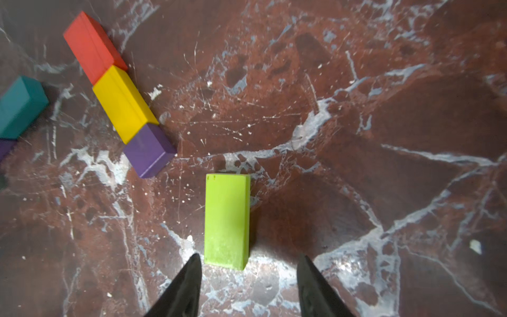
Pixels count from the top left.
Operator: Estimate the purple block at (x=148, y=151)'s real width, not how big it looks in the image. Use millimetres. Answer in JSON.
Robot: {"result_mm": 34}
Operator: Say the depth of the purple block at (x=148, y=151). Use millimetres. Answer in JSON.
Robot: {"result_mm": 140}
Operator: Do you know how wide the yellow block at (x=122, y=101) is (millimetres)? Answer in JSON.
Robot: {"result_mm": 32}
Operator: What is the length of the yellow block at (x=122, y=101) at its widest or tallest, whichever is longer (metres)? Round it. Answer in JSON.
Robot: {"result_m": 0.06}
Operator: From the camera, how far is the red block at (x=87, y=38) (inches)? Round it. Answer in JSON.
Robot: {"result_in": 6}
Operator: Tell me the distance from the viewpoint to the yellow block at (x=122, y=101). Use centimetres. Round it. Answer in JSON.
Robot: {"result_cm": 15}
